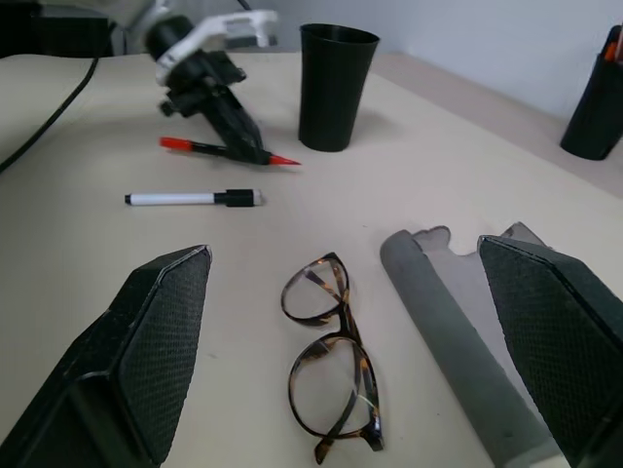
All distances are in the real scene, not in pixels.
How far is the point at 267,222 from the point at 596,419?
0.27 m

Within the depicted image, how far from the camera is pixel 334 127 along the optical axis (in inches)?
16.13

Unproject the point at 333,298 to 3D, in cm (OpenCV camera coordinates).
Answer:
(1.8, 4.4, 26.0)

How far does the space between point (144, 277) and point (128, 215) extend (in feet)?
0.85

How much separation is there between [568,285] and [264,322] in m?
0.19

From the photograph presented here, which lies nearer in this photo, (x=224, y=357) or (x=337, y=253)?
(x=224, y=357)

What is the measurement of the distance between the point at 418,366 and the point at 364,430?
0.06 metres

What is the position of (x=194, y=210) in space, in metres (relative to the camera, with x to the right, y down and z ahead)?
(-0.094, -0.020, 0.320)

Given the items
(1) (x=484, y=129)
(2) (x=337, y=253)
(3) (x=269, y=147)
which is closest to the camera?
(2) (x=337, y=253)

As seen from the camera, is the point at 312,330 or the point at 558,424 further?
the point at 312,330

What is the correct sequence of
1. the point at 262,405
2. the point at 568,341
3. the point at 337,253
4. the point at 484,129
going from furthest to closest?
the point at 484,129, the point at 337,253, the point at 262,405, the point at 568,341

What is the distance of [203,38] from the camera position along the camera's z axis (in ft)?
1.03

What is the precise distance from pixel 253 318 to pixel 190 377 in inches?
6.27

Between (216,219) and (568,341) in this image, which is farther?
(216,219)

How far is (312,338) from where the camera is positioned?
23.4cm

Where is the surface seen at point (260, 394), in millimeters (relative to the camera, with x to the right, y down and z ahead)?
(-25, 85, 202)

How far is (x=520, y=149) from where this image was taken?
51.7 centimetres

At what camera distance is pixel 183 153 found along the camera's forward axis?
39.3cm

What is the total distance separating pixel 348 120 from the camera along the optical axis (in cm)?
41.5

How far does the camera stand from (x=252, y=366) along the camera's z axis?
0.21 meters

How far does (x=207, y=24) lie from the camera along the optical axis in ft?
1.03

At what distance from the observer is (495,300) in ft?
0.30
